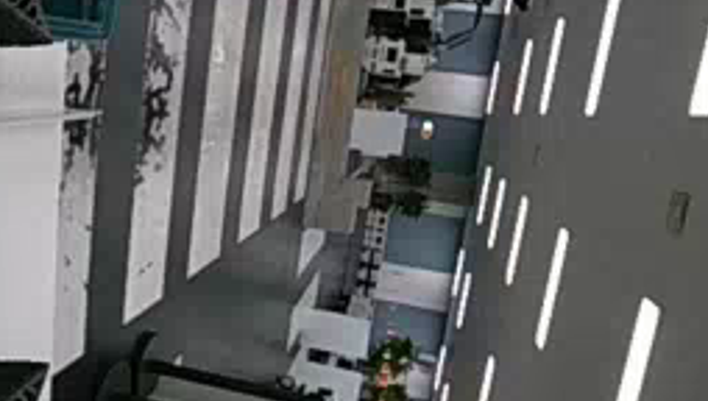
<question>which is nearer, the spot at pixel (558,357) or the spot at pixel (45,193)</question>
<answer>spot at pixel (45,193)</answer>
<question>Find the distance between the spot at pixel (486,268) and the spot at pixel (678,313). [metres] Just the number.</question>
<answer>7.17</answer>
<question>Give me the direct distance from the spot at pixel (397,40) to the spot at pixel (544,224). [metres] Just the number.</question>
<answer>3.45</answer>
